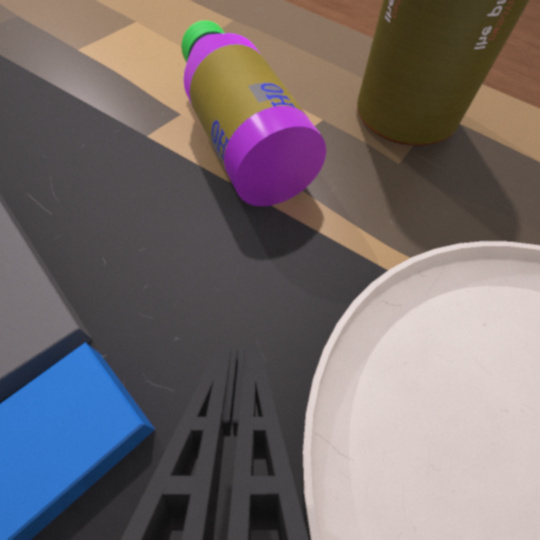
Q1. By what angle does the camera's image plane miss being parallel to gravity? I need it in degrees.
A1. 60

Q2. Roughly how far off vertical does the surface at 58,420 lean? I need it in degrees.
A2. 90

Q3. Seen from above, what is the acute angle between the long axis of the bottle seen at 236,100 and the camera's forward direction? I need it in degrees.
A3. 26

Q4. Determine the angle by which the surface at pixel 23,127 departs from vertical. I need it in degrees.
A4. 90

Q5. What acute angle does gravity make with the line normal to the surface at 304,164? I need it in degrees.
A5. 90

